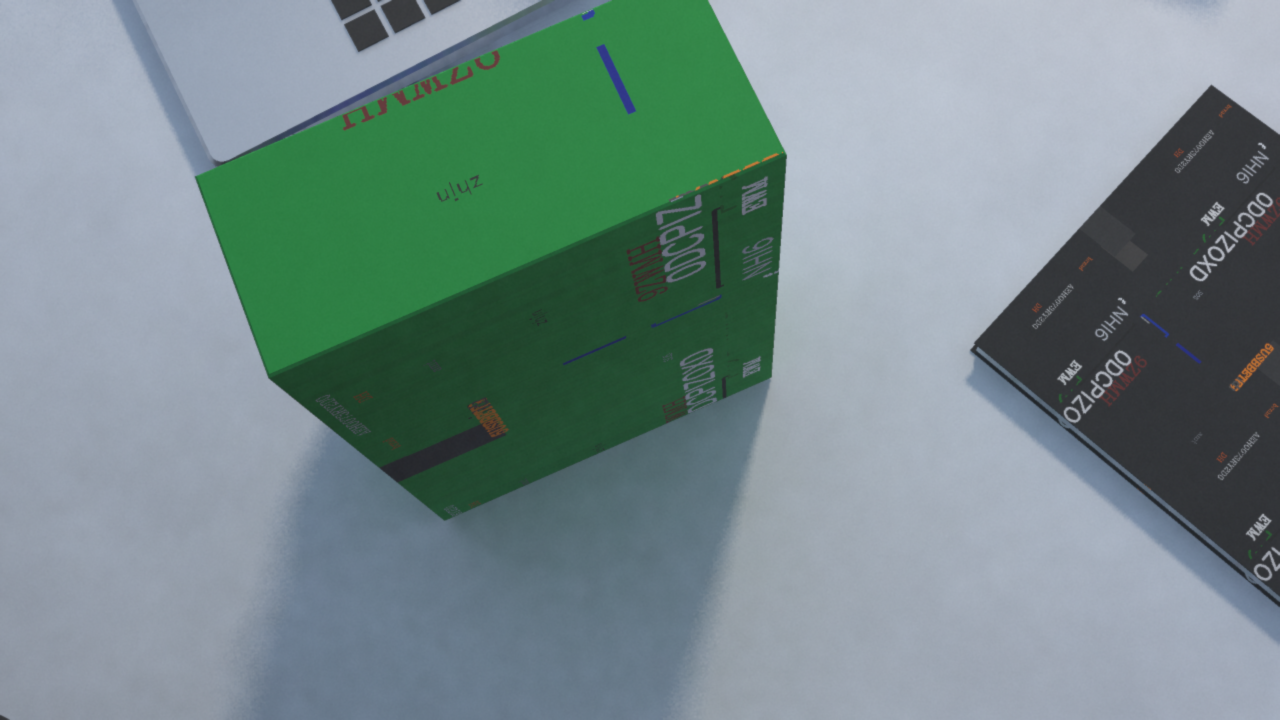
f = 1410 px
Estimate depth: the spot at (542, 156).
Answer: 39.0 cm
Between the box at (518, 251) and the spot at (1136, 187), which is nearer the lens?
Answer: The box at (518, 251)
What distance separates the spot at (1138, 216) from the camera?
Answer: 60.5 cm
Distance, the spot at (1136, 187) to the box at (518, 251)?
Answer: 33.8 cm
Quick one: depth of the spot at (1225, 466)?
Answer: 57.4 cm
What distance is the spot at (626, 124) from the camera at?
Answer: 39.1 cm
